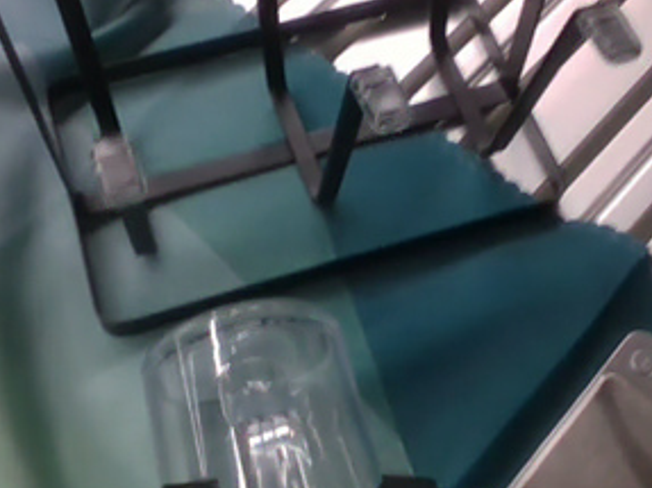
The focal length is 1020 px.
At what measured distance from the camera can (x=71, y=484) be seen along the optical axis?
0.382m

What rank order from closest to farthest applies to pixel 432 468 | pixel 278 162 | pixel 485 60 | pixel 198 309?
pixel 432 468 → pixel 198 309 → pixel 278 162 → pixel 485 60

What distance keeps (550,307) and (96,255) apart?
186 mm

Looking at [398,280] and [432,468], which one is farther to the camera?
[398,280]

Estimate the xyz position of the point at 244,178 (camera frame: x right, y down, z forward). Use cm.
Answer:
(-3.5, -2.8, 44.1)

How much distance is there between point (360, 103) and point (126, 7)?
0.618 feet

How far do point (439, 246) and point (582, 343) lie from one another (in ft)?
0.226

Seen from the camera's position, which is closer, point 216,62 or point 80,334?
point 80,334

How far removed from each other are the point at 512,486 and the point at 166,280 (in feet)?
0.516

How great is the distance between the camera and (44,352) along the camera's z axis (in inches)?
15.81

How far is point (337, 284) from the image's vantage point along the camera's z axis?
41.9cm

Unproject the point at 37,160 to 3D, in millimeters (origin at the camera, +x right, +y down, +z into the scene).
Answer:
(-124, -36, 440)

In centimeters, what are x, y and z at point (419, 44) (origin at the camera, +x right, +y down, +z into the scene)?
(4.4, -9.4, 47.9)

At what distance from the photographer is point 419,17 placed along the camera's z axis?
485mm

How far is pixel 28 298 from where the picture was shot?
0.408 meters

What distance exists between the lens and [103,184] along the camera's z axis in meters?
0.283

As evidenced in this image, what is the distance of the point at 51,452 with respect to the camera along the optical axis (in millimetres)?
386

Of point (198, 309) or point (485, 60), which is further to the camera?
point (485, 60)

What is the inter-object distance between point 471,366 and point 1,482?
0.182 metres

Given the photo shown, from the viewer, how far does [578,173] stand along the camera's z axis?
44.9 cm

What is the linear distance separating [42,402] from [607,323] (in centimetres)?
22.3

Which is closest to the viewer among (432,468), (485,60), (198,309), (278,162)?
(432,468)

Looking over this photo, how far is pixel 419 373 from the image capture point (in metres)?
0.400
